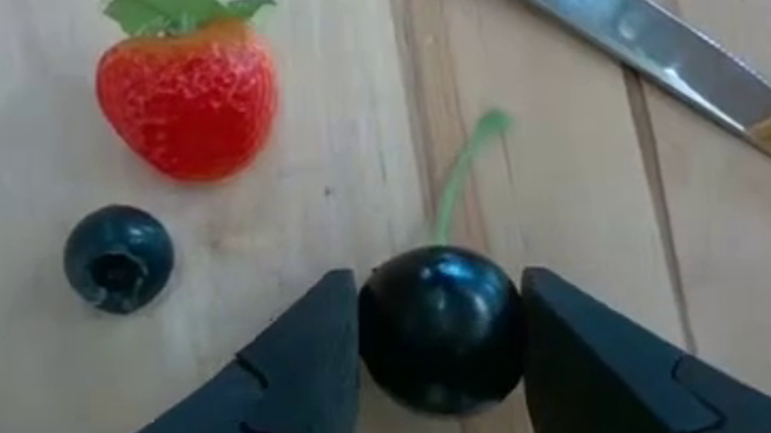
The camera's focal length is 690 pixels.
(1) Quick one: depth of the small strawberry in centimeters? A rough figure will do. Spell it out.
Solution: Ten centimetres
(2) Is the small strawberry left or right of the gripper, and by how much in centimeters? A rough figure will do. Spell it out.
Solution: Four centimetres to the left
